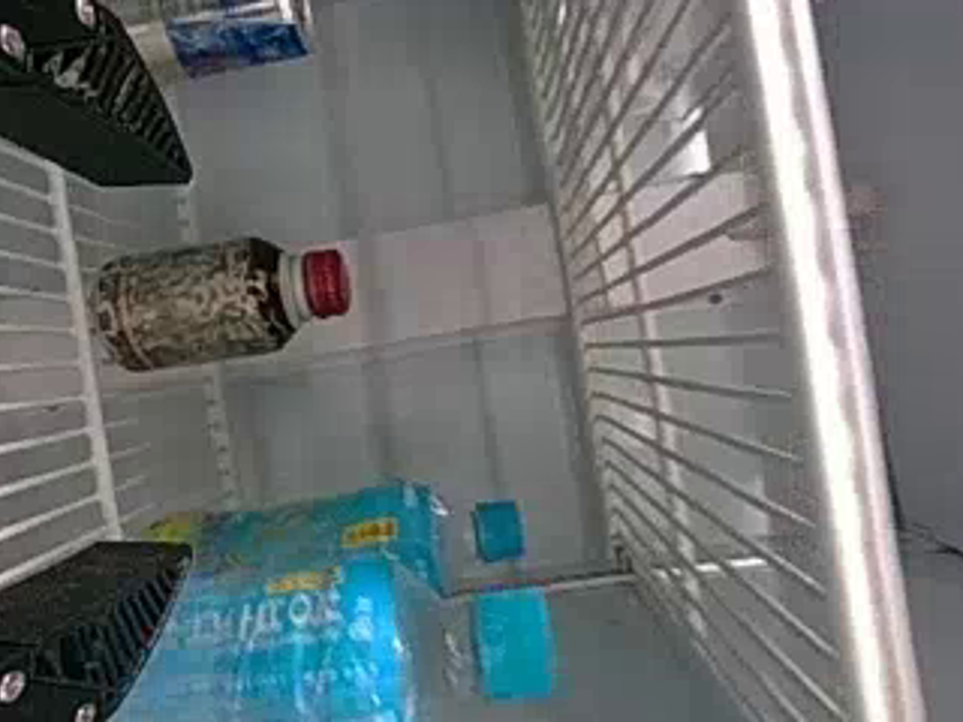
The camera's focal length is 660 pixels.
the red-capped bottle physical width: 5.8cm
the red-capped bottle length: 13.0cm
